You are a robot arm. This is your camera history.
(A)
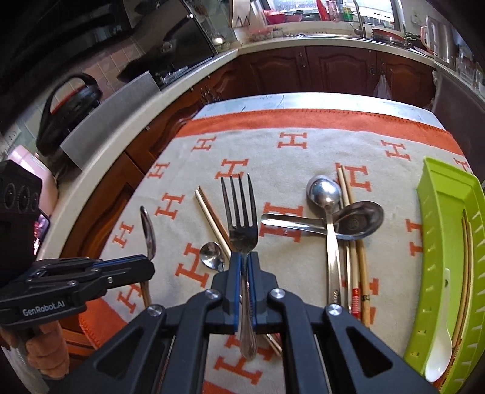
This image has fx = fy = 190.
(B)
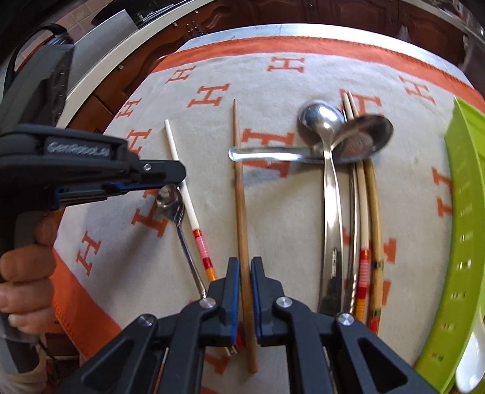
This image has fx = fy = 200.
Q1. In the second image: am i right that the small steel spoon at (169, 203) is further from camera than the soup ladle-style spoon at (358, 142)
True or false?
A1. True.

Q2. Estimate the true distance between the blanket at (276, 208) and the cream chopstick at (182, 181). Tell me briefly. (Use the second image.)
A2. It's about 0.084 m.

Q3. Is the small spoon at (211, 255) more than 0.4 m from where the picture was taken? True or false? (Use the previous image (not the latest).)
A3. False.

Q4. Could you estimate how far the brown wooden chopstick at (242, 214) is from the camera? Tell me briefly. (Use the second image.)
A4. 0.141 m or so.

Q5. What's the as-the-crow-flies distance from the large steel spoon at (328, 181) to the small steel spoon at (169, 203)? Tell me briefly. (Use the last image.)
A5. 0.125 m or so.

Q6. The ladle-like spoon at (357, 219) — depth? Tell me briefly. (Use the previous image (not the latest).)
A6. I'd say 0.152 m.

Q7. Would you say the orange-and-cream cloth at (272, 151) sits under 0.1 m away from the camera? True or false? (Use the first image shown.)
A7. False.

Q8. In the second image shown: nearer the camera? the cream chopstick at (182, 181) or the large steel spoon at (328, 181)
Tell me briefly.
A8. The large steel spoon, it seems.

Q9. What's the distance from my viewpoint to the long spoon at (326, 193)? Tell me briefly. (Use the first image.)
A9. 0.190 m from the camera.

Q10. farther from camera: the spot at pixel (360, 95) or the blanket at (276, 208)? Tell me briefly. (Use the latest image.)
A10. The spot at pixel (360, 95), by depth.

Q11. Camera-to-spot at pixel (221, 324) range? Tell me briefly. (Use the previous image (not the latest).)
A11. Looks like 0.065 m.

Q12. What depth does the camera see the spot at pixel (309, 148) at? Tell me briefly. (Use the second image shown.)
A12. Close to 0.143 m.

